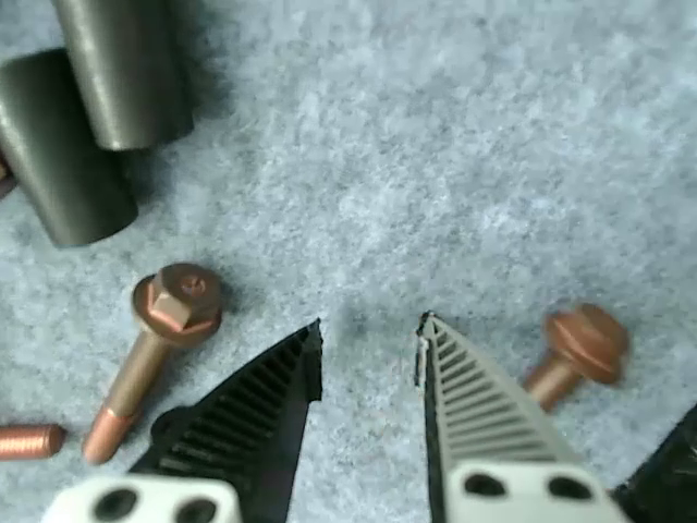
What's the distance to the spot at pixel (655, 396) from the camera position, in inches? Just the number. 5.3
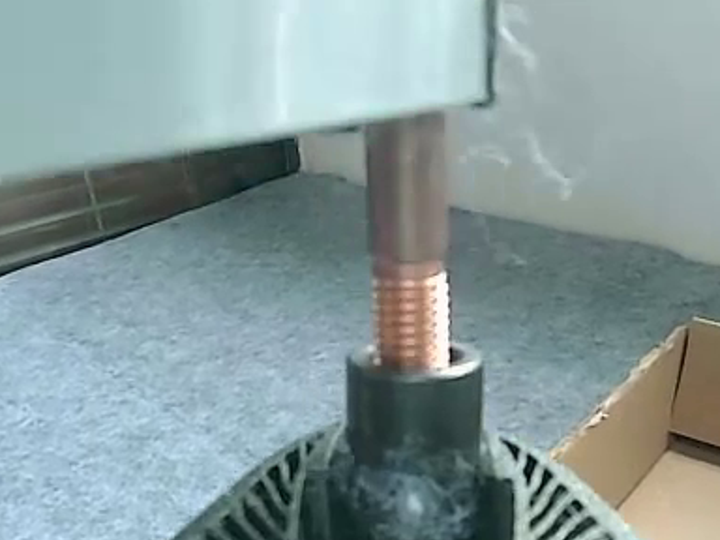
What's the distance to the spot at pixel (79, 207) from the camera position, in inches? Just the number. 27.7
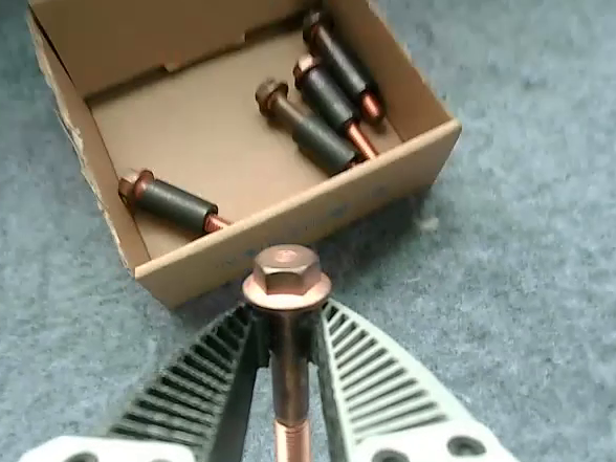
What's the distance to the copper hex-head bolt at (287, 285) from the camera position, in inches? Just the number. 4.7
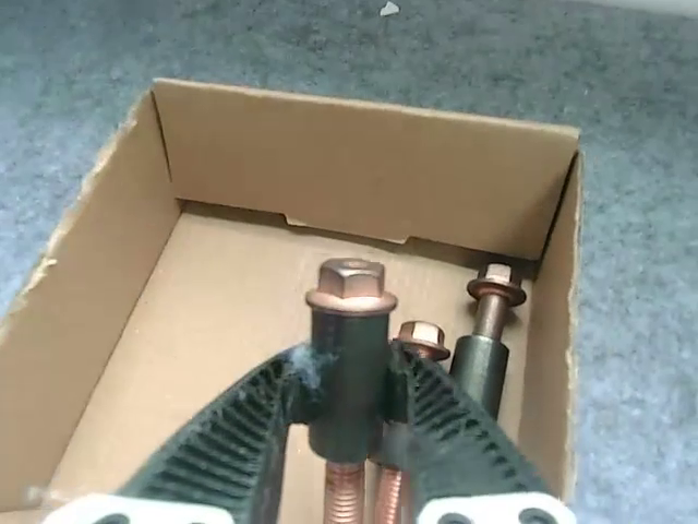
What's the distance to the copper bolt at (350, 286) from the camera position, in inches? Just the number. 4.2
